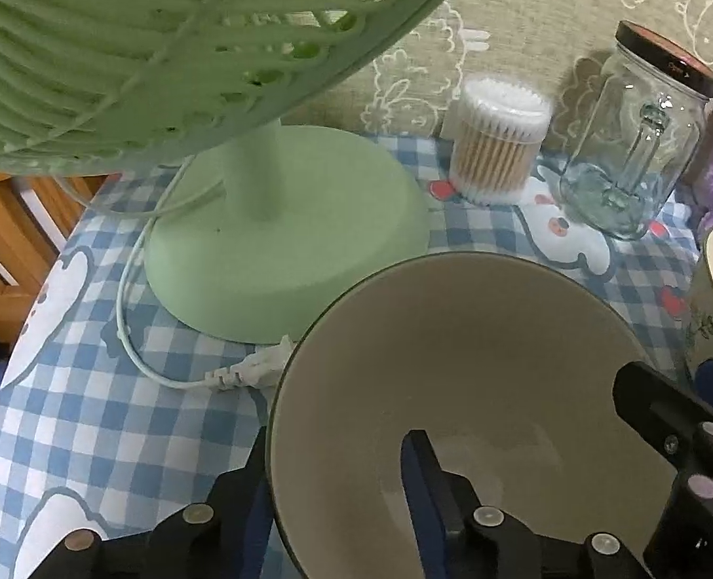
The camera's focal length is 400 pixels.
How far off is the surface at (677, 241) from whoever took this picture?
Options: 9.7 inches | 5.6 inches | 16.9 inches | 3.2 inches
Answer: 9.7 inches
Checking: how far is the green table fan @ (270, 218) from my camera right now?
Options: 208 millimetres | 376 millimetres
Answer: 208 millimetres
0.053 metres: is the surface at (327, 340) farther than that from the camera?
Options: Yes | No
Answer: Yes
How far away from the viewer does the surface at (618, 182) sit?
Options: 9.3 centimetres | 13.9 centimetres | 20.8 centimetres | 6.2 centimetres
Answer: 20.8 centimetres
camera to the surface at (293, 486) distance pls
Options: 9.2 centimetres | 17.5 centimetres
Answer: 9.2 centimetres
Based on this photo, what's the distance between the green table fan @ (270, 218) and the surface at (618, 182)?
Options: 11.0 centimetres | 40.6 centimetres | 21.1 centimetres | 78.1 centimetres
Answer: 21.1 centimetres
